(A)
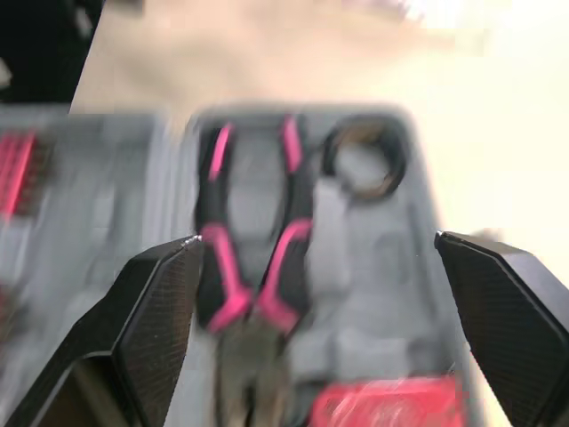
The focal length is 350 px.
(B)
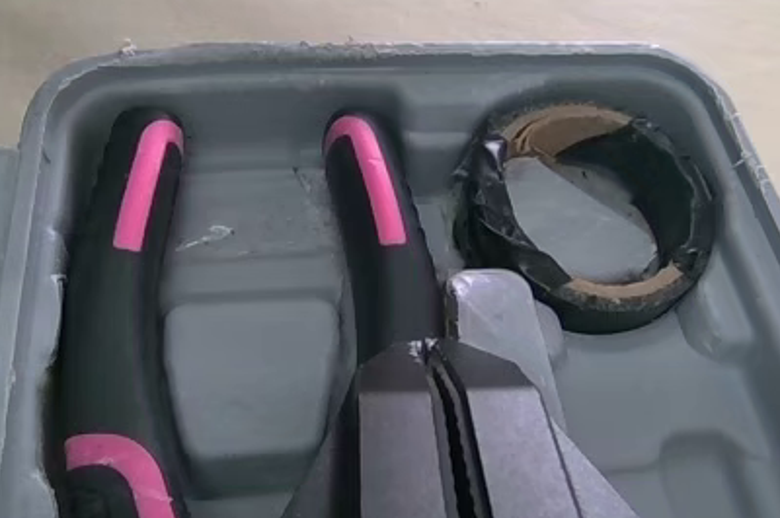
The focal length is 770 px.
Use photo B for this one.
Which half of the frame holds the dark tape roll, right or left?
right
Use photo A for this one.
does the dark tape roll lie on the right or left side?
right
